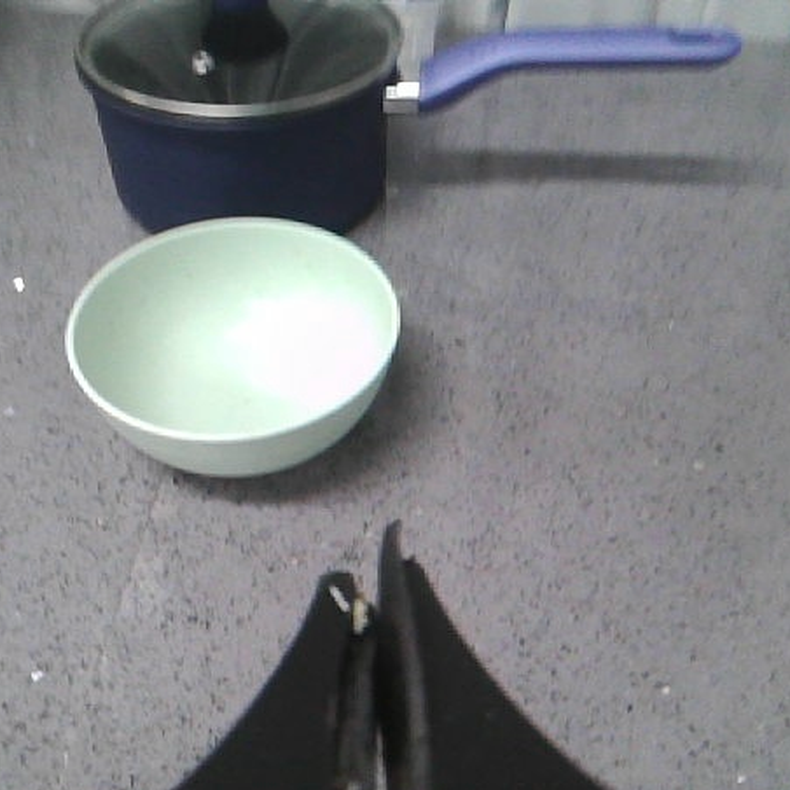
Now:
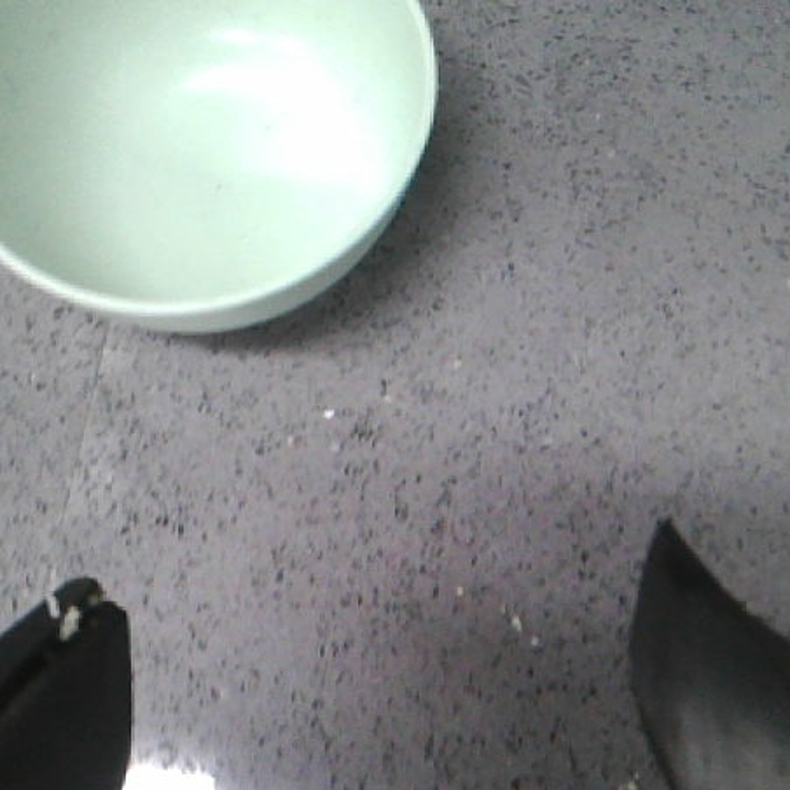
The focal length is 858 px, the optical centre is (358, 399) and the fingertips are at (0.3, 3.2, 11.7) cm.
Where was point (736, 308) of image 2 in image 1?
[620, 477]
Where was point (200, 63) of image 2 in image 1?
[235, 324]
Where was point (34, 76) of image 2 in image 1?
[126, 325]
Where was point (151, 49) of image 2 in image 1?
[205, 314]
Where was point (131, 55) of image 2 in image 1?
[192, 317]
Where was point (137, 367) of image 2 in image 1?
[180, 515]
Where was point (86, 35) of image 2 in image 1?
[164, 304]
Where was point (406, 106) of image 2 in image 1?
[379, 322]
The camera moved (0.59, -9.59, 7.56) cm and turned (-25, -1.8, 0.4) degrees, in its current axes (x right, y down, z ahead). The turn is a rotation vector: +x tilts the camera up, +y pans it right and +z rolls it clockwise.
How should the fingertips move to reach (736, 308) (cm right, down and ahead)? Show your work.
In image 1: (620, 477)
Lens distortion: small
With the camera's turn undone = (620, 477) rotated by (25, 1.8, -0.4) degrees = (666, 87)
Shift in y = 87 − 308 = -221 px
Pixels from centre = 87 − 399 = -312 px
Depth = (focal length × move down − pixels from centre × move ahead) / shift = (858 × (-9.59) − (-312) × 7.56) / (-221) = (-8228.22 − (-2358.72)) / (-221) = -5869.5 / (-221) = 26.6 cm
Right of the camera = (x − centre x) × depth / focal length = (736 − 358) × 26.6 / 858 = 11.7 cm
Down from the camera = (y − centre y) × depth / focal length = (308 − 399) × 26.6 / 858 = -2.8 cm
From the fingertips = (right, down, depth) − fingertips = (11.7, -2.8, 26.6) − (0.3, 3.2, 11.7) = (11.4, -6.0, 14.9) cm
Would the fingertips close on that exact spot? no
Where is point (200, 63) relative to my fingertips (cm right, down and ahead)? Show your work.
In image 1: (235, 324)
Lens distortion: small
With the camera's turn undone = (235, 324) rotated by (25, 1.8, -0.4) degrees = (245, -94)
Shift in y = -94 − 63 = -157 px
Pixels from centre = -94 − 399 = -493 px
Depth = (focal length × move down − pixels from centre × move ahead) / shift = (858 × (-9.59) − (-493) × 7.56) / (-157) = (-8228.22 − (-3727.08)) / (-157) = -4501.14 / (-157) = 28.7 cm
Right of the camera ≈ -5.2 cm
Down from the camera ≈ -11.1 cm
From the fingertips = (right, down, depth) − fingertips = (-5.2, -11.1, 28.7) − (0.3, 3.2, 11.7) = (-5.5, -14.3, 17.0) cm
Would the fingertips close on that exact spot? no
